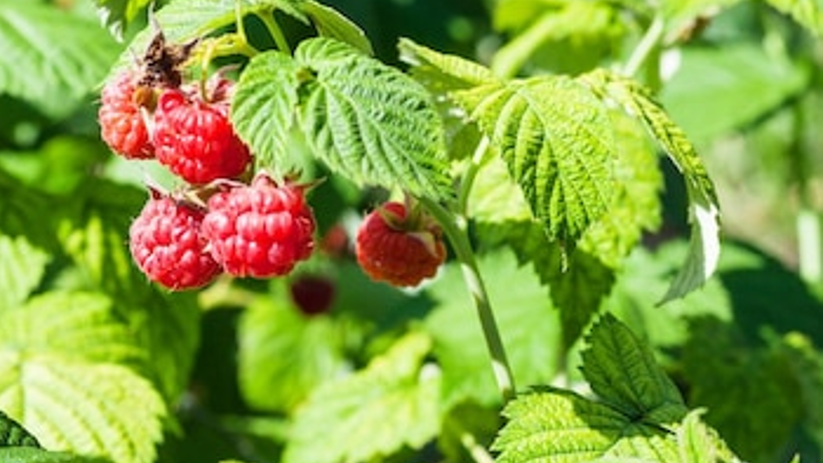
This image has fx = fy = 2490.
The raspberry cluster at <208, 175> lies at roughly 43.9 cm from the camera.
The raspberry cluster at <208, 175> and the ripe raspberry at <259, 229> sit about 1.5 cm from each other.
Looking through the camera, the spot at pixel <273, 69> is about 42.2 cm away.
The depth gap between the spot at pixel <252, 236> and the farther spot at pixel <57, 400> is 12.4 cm.
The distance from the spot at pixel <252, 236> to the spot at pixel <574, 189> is 5.8 cm.
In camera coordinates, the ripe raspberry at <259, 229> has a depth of 43.1 cm.
